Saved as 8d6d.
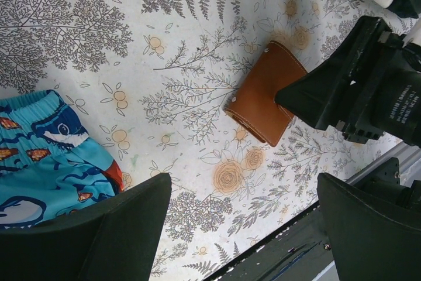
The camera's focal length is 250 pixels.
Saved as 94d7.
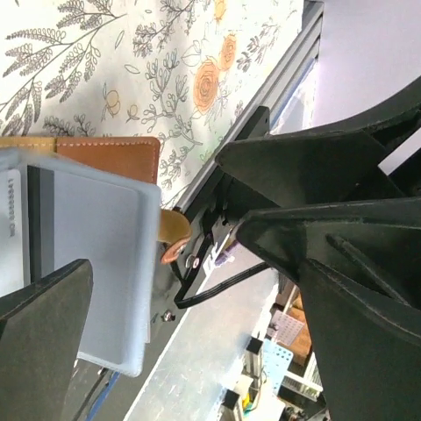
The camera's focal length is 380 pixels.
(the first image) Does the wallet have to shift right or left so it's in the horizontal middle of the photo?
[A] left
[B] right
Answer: [A]
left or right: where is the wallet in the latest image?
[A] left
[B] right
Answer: [A]
